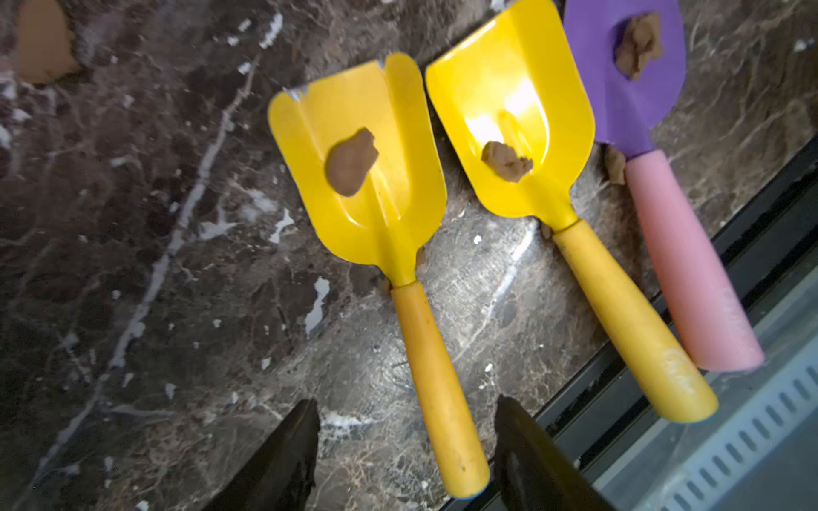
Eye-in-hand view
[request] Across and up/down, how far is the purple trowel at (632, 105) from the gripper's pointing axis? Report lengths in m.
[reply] Right 0.120 m, up 0.083 m.
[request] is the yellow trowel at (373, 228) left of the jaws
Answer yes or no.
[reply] Yes.
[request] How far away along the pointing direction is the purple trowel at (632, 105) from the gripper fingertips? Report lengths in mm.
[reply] 102 mm.
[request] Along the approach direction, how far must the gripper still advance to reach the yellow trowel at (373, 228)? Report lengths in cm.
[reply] 7.9 cm.
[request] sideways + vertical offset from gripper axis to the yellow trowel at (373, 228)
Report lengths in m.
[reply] Left 0.015 m, up 0.028 m.
